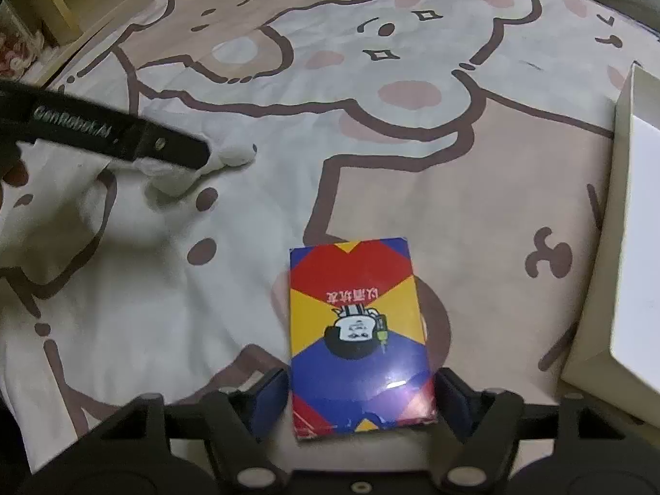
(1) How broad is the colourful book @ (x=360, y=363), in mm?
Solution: ~53mm
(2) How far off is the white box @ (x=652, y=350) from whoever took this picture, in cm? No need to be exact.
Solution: ~16cm
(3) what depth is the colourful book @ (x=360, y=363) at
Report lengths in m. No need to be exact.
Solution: ~0.13m
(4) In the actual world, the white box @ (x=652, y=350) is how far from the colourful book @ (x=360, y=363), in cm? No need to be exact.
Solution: ~17cm
